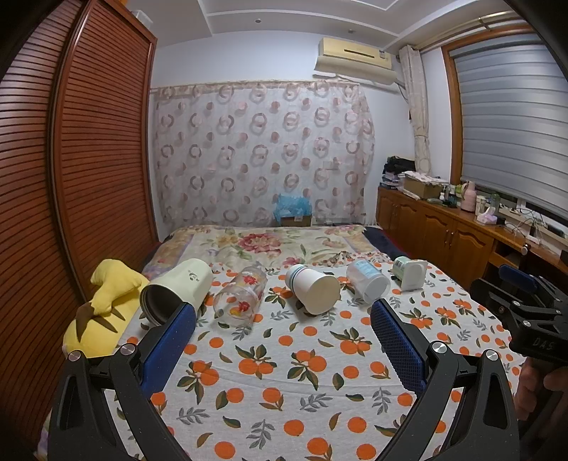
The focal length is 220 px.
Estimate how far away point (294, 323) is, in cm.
33.0
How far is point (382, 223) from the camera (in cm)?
228.8
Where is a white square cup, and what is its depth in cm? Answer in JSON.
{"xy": [412, 273], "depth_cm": 38.8}
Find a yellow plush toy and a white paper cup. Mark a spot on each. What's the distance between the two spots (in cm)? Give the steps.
Yellow plush toy: at (103, 312), depth ≈ 38.4 cm
White paper cup: at (312, 289), depth ≈ 32.6 cm
Difference across the image ≈ 50.4 cm
Depth difference = 38.4 - 32.6 = 5.8 cm
Distance = √(difference across the image² + depth difference²) = √(50.4² + 5.8²) = 50.7 cm
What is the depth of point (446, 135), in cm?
149.2
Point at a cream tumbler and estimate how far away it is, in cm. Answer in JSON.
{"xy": [178, 293], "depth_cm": 26.6}
